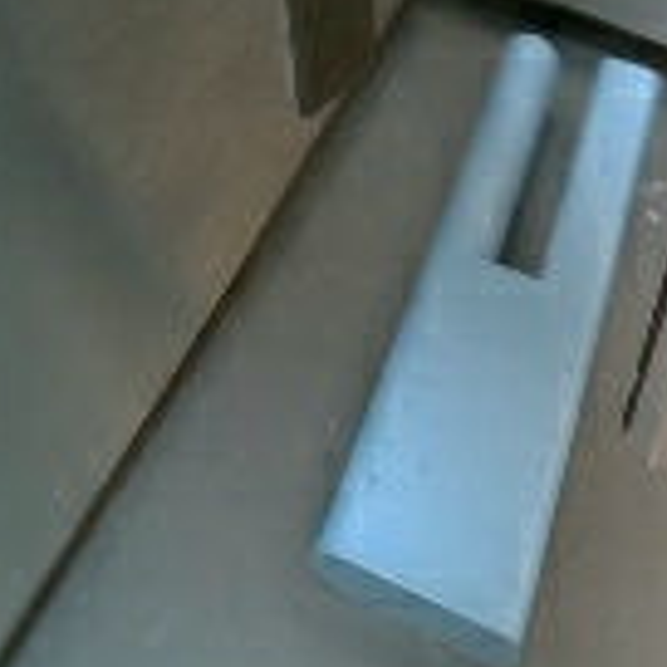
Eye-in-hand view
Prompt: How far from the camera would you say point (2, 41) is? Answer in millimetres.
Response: Close to 204 mm.

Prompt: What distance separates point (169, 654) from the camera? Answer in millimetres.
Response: Roughly 193 mm from the viewpoint.

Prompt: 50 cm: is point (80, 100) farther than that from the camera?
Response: Nope.

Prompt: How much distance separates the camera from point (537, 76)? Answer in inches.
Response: Roughly 9.6 in from the viewpoint.

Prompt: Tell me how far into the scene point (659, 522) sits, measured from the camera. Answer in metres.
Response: The depth is 0.190 m.

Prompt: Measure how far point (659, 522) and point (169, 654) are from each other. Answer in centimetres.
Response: 12.7 cm or so.

